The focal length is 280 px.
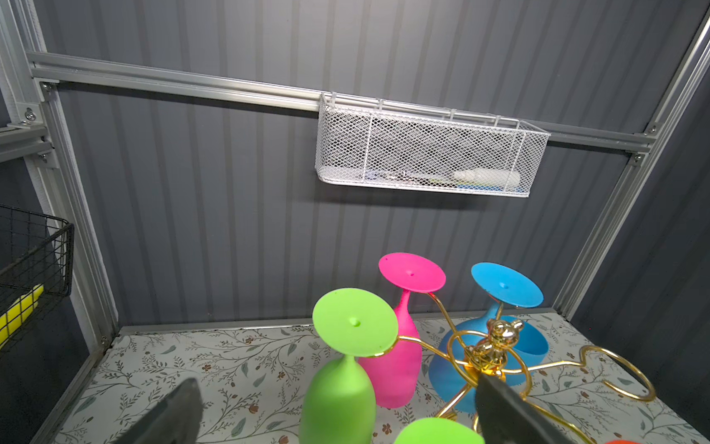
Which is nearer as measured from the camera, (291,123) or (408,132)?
(408,132)

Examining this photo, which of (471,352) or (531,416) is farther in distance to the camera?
(471,352)

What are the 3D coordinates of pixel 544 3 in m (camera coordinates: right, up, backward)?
(0.334, 0.361, -0.532)

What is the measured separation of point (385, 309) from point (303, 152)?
0.36m

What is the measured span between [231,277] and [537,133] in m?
0.64

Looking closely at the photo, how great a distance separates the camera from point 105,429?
398mm

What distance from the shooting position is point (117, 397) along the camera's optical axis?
43.9 cm

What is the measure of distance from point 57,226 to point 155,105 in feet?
0.85

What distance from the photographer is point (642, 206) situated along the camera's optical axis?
718 mm

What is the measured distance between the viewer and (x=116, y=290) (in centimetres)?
55.7

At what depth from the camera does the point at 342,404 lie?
25.3 cm

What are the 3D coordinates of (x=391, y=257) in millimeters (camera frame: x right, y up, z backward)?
(44, -41, -349)

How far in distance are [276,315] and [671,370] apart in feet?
2.95

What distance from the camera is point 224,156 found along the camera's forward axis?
507 mm

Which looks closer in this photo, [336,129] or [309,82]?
[336,129]

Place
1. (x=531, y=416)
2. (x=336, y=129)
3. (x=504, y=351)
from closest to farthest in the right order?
(x=531, y=416)
(x=504, y=351)
(x=336, y=129)

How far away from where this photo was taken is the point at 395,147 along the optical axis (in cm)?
44.0

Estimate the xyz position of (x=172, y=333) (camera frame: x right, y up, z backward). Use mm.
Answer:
(-391, -223, -571)

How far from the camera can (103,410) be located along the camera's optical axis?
419 mm

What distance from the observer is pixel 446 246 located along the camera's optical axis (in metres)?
0.71

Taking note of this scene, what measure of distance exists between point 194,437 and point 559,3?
752 millimetres

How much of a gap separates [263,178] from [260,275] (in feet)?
0.69

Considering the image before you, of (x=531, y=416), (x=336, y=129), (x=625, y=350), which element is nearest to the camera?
(x=531, y=416)
